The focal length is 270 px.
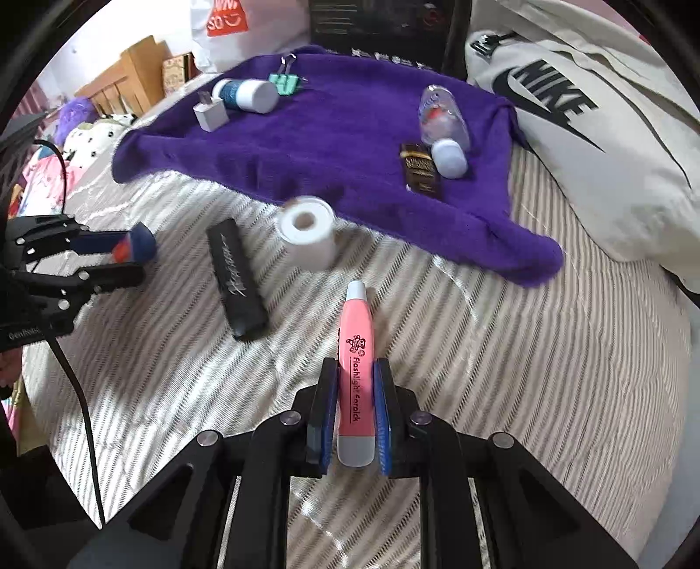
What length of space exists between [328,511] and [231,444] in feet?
0.234

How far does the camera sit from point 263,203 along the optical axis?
0.554 ft

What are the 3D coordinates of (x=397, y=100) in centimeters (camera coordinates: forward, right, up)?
(22.2, 4.3, 20.3)

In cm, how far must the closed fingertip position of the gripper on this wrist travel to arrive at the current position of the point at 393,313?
3.6

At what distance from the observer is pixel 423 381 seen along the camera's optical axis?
0.126m

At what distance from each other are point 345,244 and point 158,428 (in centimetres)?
15.8

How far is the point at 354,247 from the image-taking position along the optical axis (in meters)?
0.155

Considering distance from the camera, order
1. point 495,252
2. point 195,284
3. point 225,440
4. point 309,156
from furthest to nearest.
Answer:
point 309,156 → point 195,284 → point 495,252 → point 225,440

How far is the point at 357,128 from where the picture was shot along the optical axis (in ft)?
0.648

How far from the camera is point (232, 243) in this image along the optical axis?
0.473ft

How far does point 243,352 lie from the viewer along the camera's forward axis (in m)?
0.130

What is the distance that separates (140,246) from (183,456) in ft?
0.503

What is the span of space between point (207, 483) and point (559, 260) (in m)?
0.180

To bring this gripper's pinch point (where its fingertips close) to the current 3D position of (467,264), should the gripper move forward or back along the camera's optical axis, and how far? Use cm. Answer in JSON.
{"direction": "forward", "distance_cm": 2.1}

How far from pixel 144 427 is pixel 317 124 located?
0.265 meters

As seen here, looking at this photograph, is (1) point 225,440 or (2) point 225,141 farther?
(2) point 225,141

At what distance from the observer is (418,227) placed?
0.436 feet

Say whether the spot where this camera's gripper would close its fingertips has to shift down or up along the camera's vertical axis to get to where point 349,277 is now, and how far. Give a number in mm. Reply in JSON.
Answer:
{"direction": "up", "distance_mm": 47}

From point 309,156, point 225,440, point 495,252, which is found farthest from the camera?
point 309,156

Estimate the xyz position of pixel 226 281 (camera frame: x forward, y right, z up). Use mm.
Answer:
(134, -70, 9)

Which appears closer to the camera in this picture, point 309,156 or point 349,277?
point 349,277

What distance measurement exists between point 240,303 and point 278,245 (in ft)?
0.153

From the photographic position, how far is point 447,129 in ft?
0.552

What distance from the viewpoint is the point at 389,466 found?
0.211ft

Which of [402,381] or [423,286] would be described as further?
[423,286]

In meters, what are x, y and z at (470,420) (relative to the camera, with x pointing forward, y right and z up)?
(0.118, 0.058, -0.062)

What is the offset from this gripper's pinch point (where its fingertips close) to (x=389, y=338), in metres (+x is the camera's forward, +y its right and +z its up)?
(0.006, 0.016, 0.016)
